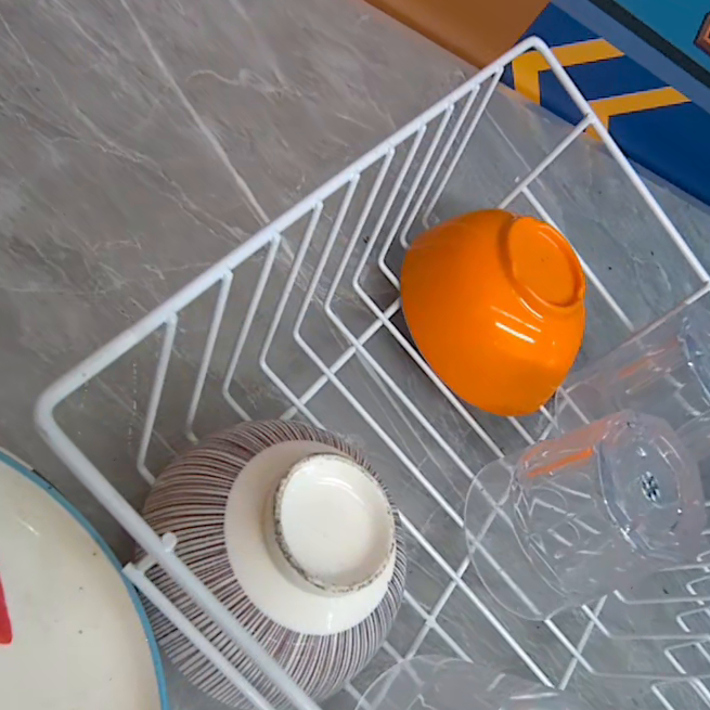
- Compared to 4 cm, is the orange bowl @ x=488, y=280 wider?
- yes
